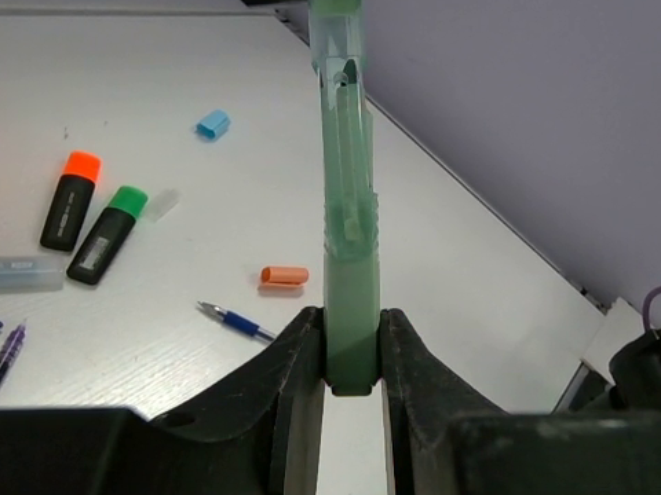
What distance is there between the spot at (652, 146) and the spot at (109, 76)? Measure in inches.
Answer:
25.8
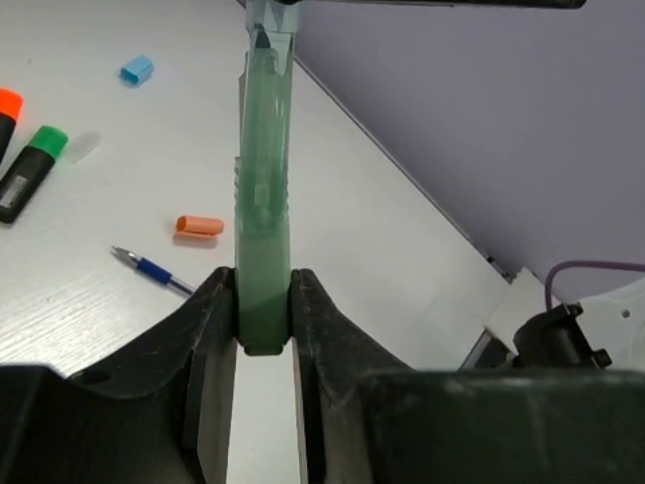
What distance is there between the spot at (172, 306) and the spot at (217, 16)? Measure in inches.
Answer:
20.4
